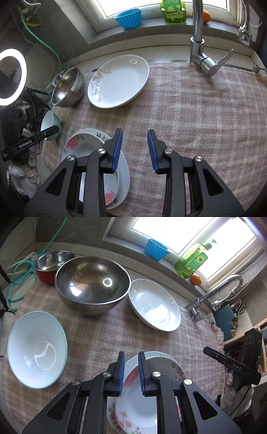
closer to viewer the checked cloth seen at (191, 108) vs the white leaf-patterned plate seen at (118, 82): checked cloth
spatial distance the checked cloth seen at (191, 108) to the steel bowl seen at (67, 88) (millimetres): 389
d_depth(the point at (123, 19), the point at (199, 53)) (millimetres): 84
